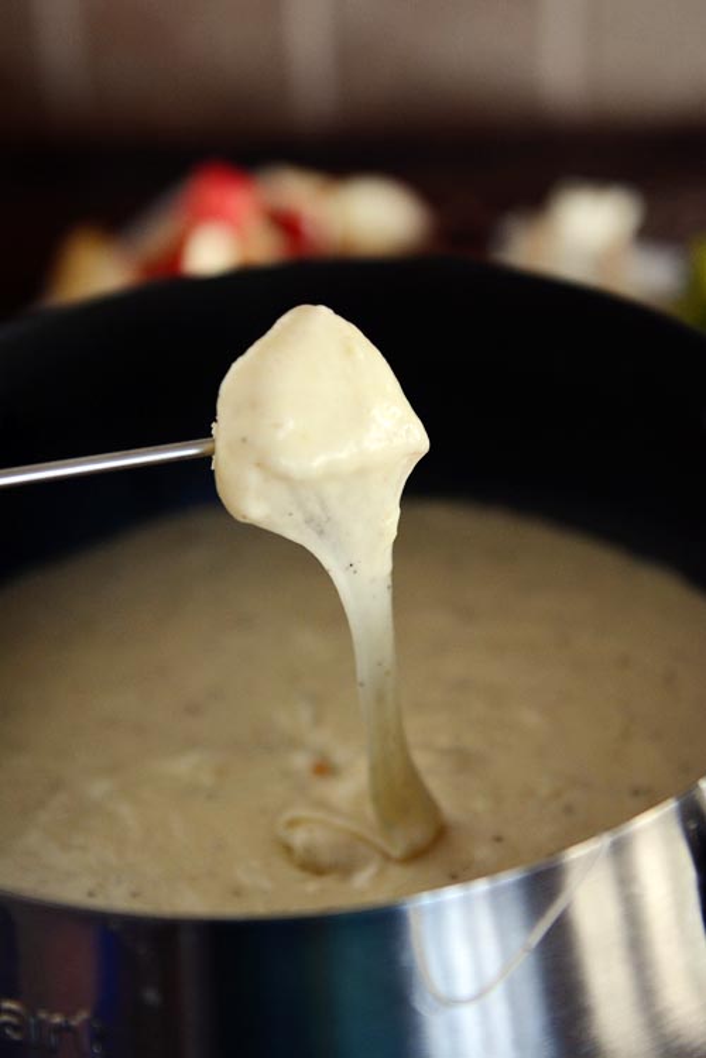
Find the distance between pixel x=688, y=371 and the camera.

44.5 centimeters.

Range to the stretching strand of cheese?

39.4 centimeters.

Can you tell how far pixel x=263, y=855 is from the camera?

41.8 centimeters.

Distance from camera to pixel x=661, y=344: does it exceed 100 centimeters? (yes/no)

No.

